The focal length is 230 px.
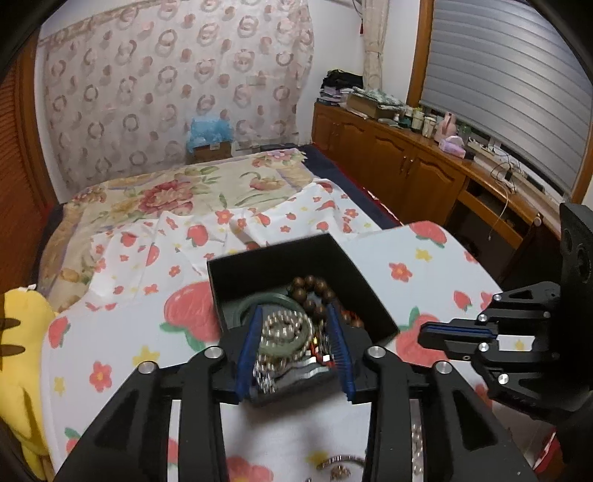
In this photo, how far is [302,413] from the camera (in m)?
0.160

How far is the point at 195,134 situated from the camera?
5.042ft

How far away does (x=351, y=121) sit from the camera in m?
1.550

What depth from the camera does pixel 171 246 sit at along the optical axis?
1.840 ft

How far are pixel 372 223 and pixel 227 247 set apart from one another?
1.720 ft

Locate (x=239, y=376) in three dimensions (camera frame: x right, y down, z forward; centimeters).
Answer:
(-1.9, 4.3, 6.8)

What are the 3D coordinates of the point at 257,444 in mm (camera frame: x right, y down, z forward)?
(-32, 157, 135)

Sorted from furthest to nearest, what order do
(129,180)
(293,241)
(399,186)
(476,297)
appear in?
(399,186)
(129,180)
(476,297)
(293,241)

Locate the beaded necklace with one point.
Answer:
[284,326]

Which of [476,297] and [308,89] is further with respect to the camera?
[308,89]

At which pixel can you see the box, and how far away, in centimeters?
(272, 272), 23.3 centimeters

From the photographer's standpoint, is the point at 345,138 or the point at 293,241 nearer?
the point at 293,241

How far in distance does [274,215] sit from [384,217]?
443 mm

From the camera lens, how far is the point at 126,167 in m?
1.405

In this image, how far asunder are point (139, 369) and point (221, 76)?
1.992m

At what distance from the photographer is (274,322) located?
0.653 ft

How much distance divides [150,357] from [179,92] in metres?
1.885

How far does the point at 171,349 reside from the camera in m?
0.186

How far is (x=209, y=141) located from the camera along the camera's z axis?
5.021 ft
